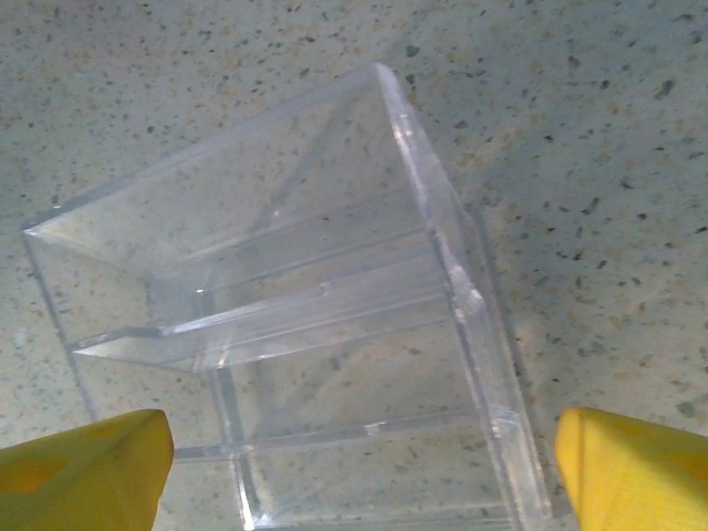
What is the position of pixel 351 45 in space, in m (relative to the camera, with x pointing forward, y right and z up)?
(0.145, -0.001, 0.075)

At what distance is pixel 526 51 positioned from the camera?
12.6 centimetres

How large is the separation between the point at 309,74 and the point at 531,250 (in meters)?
0.095

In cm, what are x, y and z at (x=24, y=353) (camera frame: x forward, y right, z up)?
(20.6, -15.9, -4.0)

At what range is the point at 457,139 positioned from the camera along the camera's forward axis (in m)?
0.133

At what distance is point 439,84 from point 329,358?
9.6 centimetres

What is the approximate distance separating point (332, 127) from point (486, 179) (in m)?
0.055

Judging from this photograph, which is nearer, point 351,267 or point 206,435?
point 351,267

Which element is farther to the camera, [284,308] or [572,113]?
[284,308]

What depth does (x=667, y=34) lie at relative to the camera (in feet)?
0.373

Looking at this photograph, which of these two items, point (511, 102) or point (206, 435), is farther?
point (206, 435)

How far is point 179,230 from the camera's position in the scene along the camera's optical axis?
0.171 m

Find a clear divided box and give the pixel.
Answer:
(288, 321)

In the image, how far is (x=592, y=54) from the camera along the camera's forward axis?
120 mm

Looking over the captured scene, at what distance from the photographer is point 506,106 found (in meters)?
0.128

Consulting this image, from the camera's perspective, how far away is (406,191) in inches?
5.46

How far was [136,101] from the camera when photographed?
179mm
